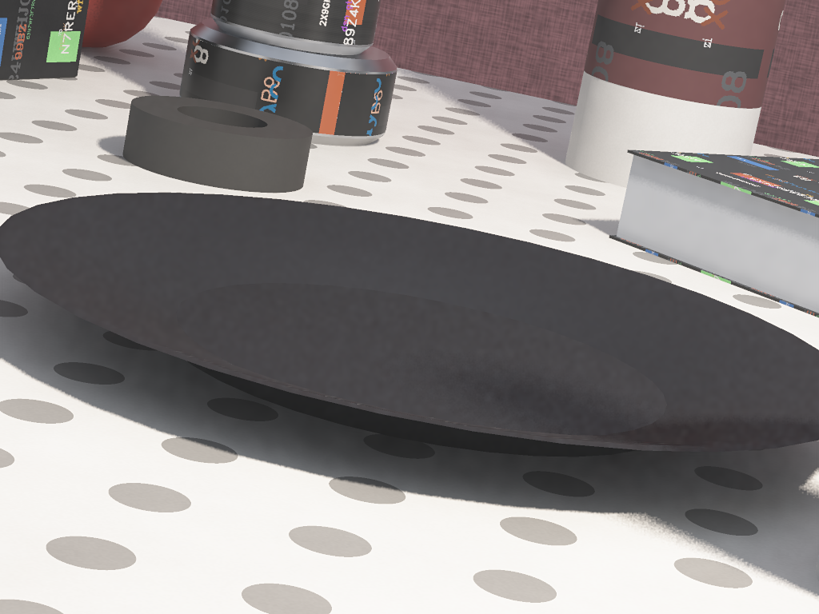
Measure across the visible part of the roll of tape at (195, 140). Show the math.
Real span: about 6.3 cm
Edge pixels: (127, 128), (307, 161)
Apparent span = sqrt((307 - 127)^2 + (161 - 128)^2) = 183 px
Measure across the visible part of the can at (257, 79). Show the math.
Real span: about 8.3 cm
Edge pixels: (184, 67), (390, 103)
Apparent span = sqrt((390 - 184)^2 + (103 - 67)^2) = 209 px
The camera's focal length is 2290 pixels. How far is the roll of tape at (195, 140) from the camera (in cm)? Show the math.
Distance from the camera = focal length * real span / apparent span = 2290 * 6.3 / 183 = 78.8 cm
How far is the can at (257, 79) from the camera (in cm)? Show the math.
Distance from the camera = focal length * real span / apparent span = 2290 * 8.3 / 209 = 90.9 cm
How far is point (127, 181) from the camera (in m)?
0.753
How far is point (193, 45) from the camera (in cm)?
90.7
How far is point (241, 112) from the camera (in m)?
0.817
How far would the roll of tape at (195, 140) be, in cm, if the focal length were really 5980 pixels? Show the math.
Distance from the camera = focal length * real span / apparent span = 5980 * 6.3 / 183 = 205.9 cm
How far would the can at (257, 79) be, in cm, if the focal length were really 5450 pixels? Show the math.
Distance from the camera = focal length * real span / apparent span = 5450 * 8.3 / 209 = 216.4 cm
